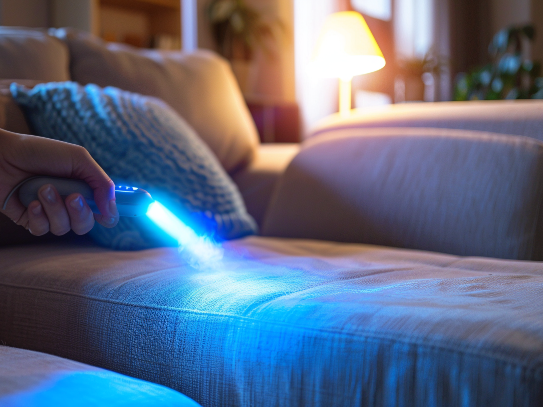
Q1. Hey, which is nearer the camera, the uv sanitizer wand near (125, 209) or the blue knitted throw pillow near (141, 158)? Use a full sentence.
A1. The uv sanitizer wand near (125, 209) and the blue knitted throw pillow near (141, 158) differ in depth, and the closer of them is the uv sanitizer wand.

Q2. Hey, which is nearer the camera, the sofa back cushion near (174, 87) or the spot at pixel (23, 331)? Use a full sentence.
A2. The sofa back cushion near (174, 87) and the spot at pixel (23, 331) differ in depth, and the closer of them is the spot at pixel (23, 331).

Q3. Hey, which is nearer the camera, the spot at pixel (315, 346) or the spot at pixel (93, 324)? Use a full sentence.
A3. The spot at pixel (315, 346) and the spot at pixel (93, 324) differ in depth, and the closer of them is the spot at pixel (315, 346).

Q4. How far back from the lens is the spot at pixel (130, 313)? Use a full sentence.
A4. From where the picture was taken, the spot at pixel (130, 313) is about 93.6 cm away.

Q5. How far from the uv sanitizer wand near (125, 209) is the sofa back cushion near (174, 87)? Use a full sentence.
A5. Measured point to point, the sofa back cushion near (174, 87) and the uv sanitizer wand near (125, 209) are 75.8 cm apart.

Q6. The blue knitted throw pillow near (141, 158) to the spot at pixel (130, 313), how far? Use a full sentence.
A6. From the blue knitted throw pillow near (141, 158) to the spot at pixel (130, 313) it is 36.1 cm.

